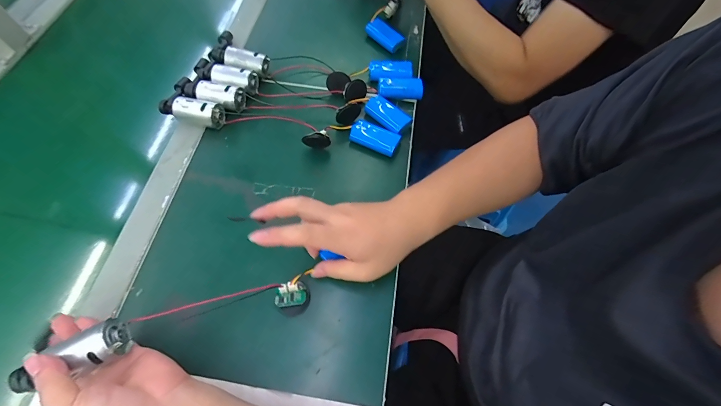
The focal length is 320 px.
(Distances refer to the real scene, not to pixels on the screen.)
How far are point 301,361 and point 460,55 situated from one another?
49.6 centimetres

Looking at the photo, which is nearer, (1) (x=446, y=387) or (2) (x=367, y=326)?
(2) (x=367, y=326)

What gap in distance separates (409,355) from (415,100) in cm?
39.0

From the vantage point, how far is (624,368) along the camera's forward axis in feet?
0.676

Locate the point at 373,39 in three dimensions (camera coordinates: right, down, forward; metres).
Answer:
(0.022, -0.279, 0.542)

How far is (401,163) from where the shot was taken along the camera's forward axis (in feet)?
1.467

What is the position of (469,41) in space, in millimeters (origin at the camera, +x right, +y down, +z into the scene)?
(164, -243, 476)

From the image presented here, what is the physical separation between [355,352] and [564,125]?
1.036 feet

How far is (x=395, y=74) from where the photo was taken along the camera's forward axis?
1.591ft

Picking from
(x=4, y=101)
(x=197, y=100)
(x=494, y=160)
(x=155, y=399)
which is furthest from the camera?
(x=4, y=101)

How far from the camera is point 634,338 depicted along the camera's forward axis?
0.205m

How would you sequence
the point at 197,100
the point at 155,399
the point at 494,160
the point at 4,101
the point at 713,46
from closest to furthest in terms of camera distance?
the point at 713,46 < the point at 155,399 < the point at 494,160 < the point at 197,100 < the point at 4,101

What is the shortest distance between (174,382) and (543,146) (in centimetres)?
42.1

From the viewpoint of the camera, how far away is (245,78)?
46.3cm

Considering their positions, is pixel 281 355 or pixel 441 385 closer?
pixel 281 355

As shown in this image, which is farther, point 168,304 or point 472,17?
point 472,17

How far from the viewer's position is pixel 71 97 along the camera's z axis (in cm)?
62.7

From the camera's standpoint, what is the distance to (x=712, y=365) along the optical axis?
0.164 meters

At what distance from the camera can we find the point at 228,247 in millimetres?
385

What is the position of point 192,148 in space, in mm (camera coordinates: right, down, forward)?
(-237, -77, 447)

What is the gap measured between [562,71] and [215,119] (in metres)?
0.526

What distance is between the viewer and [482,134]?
0.740 metres

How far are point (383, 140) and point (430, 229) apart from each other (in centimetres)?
16.3
